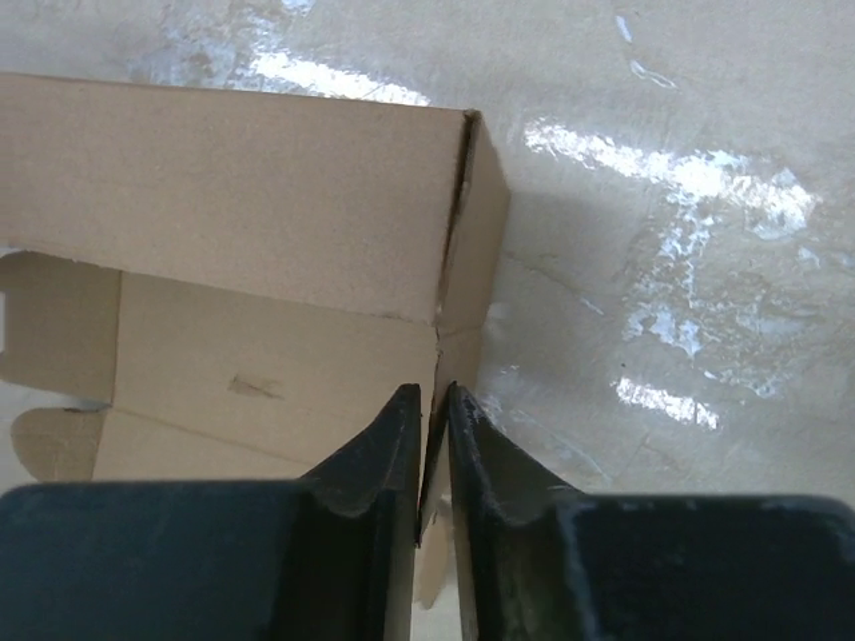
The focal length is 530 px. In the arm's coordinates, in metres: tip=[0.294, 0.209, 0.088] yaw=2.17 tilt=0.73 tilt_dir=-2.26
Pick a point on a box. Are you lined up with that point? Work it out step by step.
Box: at (245, 263)
Where the gripper would land if lowered straight down: (464, 354)
Error right in the image: about -0.044 m
Error up in the image: about 0.037 m
Image right, in the arm's axes = (cos(yaw), sin(yaw)) = (cos(2.17), sin(2.17)) = (-0.564, 0.826)
Image up, in the arm's axes = (-sin(yaw), cos(yaw)) = (-0.826, -0.564)
Move = error right * image right + error up * image up = -0.044 * (-0.564, 0.826) + 0.037 * (-0.826, -0.564) = (-0.006, -0.057) m
New position = tip + move = (0.294, 0.209) + (-0.006, -0.057) = (0.288, 0.152) m
Distance to move = sqrt((-0.006)^2 + (-0.057)^2) = 0.057 m
Lined up (within 0.02 m)? 0.057 >= 0.02, so no
